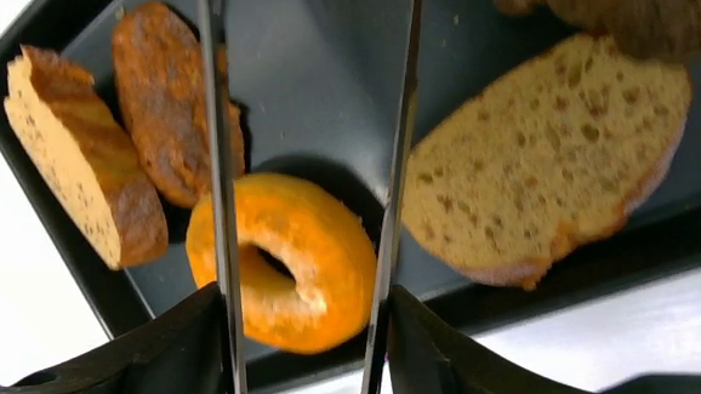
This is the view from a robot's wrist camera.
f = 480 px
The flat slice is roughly 73 millimetres across.
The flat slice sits 177 millimetres from the camera.
